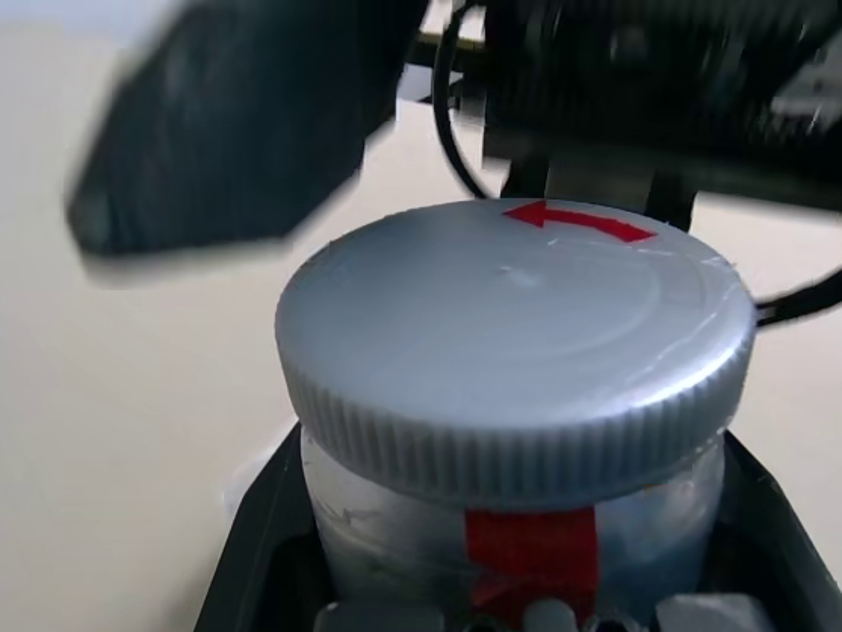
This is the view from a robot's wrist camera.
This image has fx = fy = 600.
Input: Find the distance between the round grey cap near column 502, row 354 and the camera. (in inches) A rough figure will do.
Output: 3 in
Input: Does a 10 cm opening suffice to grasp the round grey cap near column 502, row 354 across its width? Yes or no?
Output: yes
